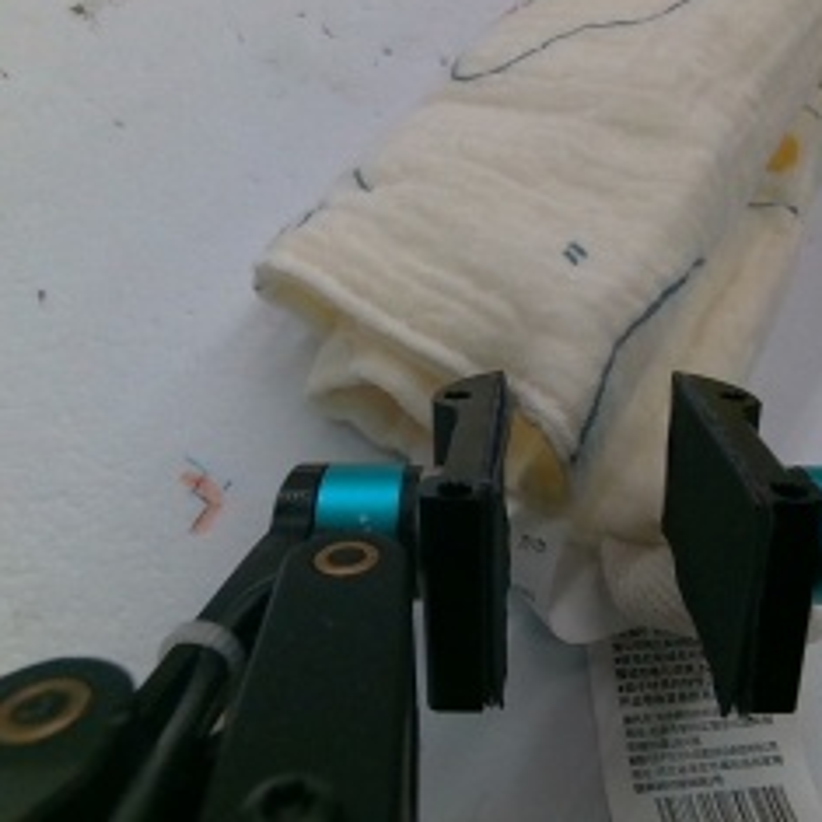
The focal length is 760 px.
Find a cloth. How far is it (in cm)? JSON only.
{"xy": [554, 243], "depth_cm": 11.8}
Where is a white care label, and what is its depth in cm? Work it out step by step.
Position in the image: (697, 764)
Edge pixels: (599, 725), (795, 725)
Size in pixels = 795 - 599 = 196 px
True size ~ 3.0 cm
Distance from the camera = focal length * true size / size in pixels = 760 * 3.0 / 196 = 11.6 cm
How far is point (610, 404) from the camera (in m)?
0.110
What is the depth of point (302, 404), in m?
0.133
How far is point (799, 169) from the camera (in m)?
0.162
